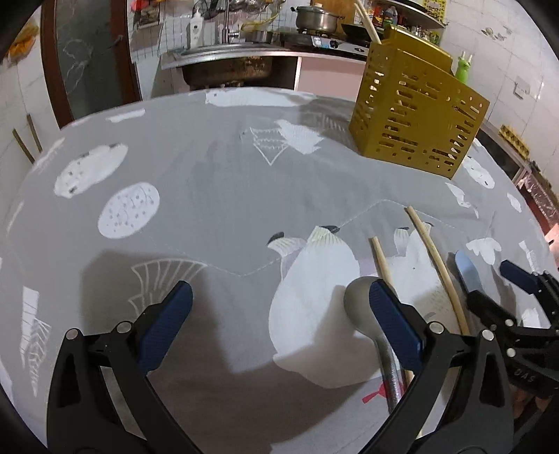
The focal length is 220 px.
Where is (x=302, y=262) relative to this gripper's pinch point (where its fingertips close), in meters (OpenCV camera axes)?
(0.015, -0.009, 0.005)

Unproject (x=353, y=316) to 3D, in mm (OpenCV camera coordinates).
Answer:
(44, 56, 114)

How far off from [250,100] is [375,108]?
0.18 metres

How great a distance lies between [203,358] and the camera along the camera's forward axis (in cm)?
9.3

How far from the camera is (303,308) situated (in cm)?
11.7

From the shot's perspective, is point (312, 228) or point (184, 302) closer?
point (184, 302)

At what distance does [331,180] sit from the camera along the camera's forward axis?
7.35 inches

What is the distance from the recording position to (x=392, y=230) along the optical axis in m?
0.16

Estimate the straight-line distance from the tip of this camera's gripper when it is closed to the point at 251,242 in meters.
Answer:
0.03

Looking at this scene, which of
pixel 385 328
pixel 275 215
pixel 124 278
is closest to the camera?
pixel 385 328

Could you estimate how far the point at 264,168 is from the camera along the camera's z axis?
18.7cm

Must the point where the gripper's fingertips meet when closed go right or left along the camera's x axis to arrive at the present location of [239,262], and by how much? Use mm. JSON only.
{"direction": "left", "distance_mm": 25}

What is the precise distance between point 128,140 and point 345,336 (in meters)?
0.30

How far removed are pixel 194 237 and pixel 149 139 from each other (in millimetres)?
162

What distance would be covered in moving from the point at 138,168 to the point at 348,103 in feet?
1.06

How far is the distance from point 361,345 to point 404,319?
0.144 feet

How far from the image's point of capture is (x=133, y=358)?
0.05 m

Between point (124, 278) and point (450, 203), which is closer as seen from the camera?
point (124, 278)

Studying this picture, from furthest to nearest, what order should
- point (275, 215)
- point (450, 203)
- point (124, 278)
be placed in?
point (450, 203), point (275, 215), point (124, 278)

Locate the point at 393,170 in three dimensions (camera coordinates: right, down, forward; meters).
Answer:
(0.126, -0.057, 0.211)

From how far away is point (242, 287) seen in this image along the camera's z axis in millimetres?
121

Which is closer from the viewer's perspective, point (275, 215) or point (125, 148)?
point (275, 215)

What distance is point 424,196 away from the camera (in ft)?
0.62

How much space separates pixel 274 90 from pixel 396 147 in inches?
8.83

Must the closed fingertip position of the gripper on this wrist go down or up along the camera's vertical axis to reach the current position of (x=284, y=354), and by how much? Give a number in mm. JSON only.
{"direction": "down", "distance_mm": 35}

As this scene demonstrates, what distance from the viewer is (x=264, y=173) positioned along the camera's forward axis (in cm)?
18.3

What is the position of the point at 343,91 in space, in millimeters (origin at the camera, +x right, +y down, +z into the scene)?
(395, -803, 1106)
